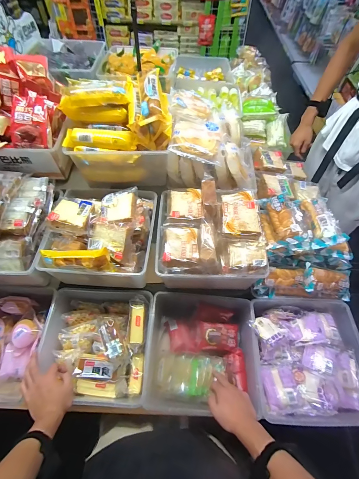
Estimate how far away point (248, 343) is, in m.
0.65
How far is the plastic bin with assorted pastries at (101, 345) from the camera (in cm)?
70.3
